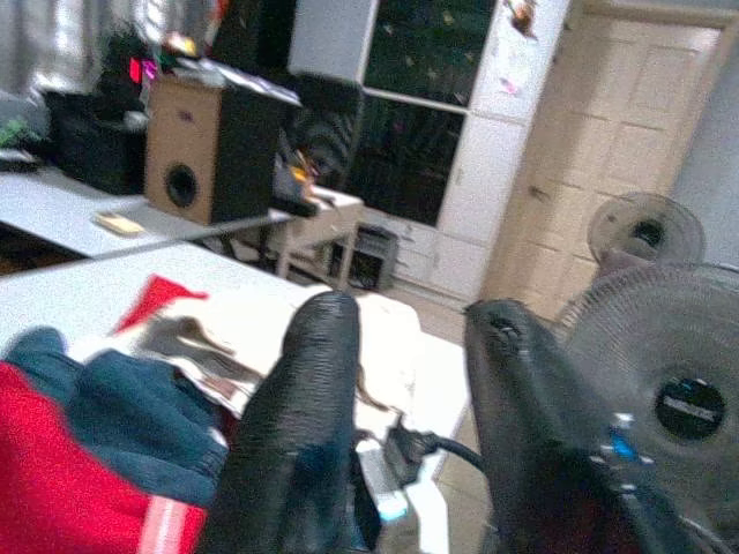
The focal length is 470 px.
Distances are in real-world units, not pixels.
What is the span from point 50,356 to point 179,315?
0.388 ft

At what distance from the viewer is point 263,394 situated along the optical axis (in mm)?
67

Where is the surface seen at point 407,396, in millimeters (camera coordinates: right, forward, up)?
(42, 578, -149)

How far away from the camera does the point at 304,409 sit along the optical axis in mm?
63

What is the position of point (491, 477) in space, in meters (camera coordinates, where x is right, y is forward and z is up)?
(0.020, 0.079, -0.034)

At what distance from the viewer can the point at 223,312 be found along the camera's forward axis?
0.528 meters

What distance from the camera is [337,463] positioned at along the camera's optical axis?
0.062 meters

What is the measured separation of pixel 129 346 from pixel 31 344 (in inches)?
3.11

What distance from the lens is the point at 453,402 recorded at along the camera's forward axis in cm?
63.0

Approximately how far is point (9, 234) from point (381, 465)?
95.4 centimetres

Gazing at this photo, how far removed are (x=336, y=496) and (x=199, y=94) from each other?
104.2 centimetres

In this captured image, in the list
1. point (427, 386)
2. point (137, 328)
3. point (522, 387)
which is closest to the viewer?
point (522, 387)

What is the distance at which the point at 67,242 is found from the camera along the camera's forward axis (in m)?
0.843

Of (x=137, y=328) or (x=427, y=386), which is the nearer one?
(x=137, y=328)

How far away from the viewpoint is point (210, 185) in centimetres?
100.0

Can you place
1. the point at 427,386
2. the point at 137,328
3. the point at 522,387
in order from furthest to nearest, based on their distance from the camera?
the point at 427,386, the point at 137,328, the point at 522,387

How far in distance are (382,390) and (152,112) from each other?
2.688ft

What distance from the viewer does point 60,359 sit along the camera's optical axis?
14.69 inches

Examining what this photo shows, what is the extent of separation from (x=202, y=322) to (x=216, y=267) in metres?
0.420

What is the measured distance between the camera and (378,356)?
631 mm

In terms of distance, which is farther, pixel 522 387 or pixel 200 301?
pixel 200 301

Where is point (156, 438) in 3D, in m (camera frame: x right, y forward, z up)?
(-0.149, 0.320, -0.112)
